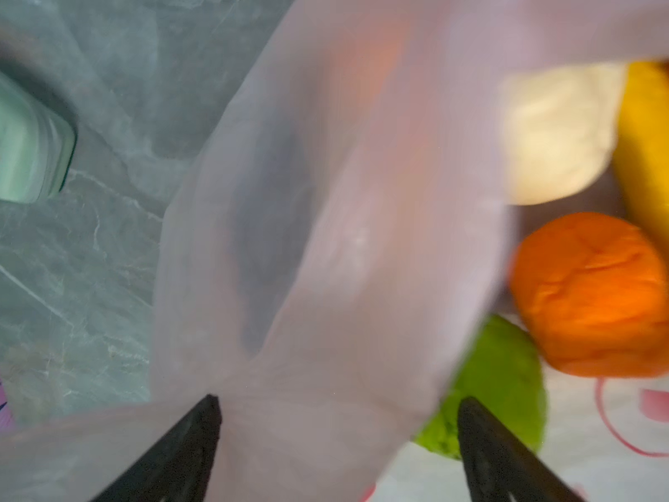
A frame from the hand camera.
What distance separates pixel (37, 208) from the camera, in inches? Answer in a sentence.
The depth of pixel (37, 208) is 10.9 in.
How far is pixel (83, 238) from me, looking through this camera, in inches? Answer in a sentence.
The camera sees pixel (83, 238) at a depth of 10.3 in.
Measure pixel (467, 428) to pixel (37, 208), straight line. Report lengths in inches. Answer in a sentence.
distance from pixel (467, 428) to pixel (37, 208) is roughly 15.3 in
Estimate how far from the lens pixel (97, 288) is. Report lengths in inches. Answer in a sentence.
From where the picture was taken, pixel (97, 288) is about 10.4 in away.
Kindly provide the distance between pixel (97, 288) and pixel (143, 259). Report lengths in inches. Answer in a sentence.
Pixel (97, 288) and pixel (143, 259) sit about 2.6 in from each other.
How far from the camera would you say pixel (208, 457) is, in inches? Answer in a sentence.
Seen from the camera, pixel (208, 457) lies at a depth of 3.4 in.
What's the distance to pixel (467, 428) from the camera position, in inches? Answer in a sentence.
Pixel (467, 428) appears at a camera distance of 3.3 in.
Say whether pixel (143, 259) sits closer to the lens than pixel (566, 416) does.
no
